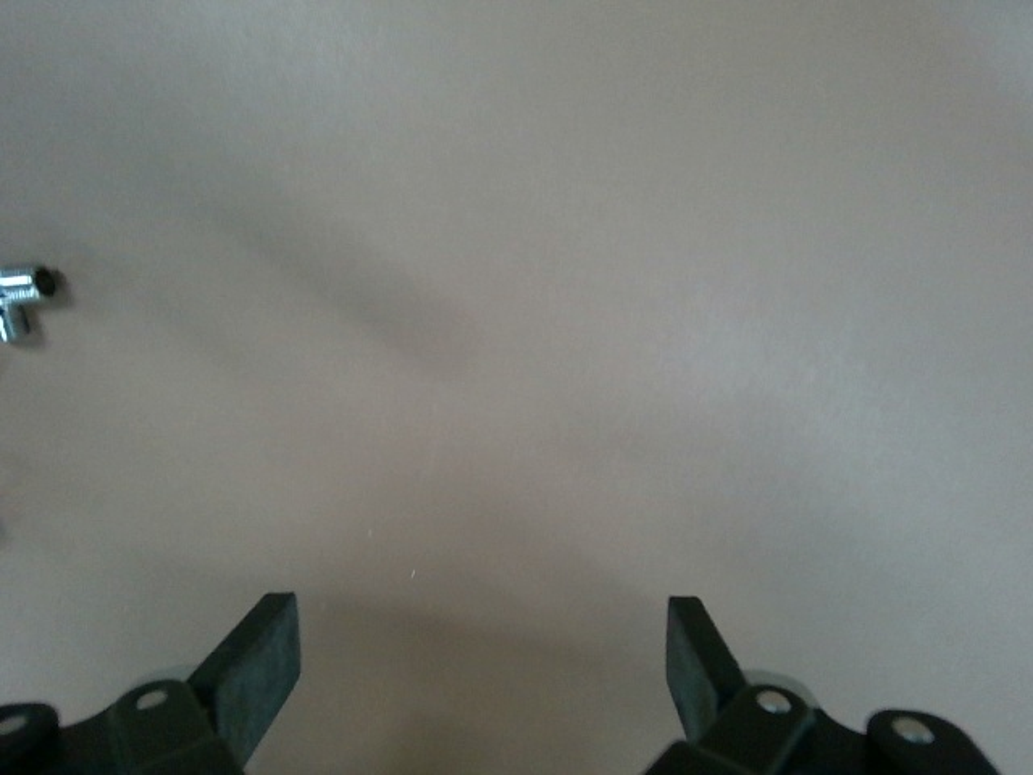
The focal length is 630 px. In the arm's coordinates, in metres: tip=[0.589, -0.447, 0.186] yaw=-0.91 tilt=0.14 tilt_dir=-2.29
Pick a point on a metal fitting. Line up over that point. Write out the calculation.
Metal fitting: at (26, 286)
Where the gripper would land: (494, 430)
Offset right in the image ~ -0.232 m
Offset up in the image ~ 0.086 m
Image right, in the arm's axes = (cos(yaw), sin(yaw)) = (cos(-0.91), sin(-0.91)) = (0.614, -0.790)
Image up, in the arm's axes = (-sin(yaw), cos(yaw)) = (0.790, 0.614)
Move = offset right * image right + offset up * image up = -0.232 * (0.614, -0.790) + 0.086 * (0.790, 0.614) = (-0.075, 0.236) m
Goal = tip + move = (0.589, -0.447) + (-0.075, 0.236) = (0.514, -0.211) m
Distance to move = sqrt((-0.075)**2 + 0.236**2) = 0.248 m
Lined up before moving (within 0.02 m)? 0.248 >= 0.02, so no
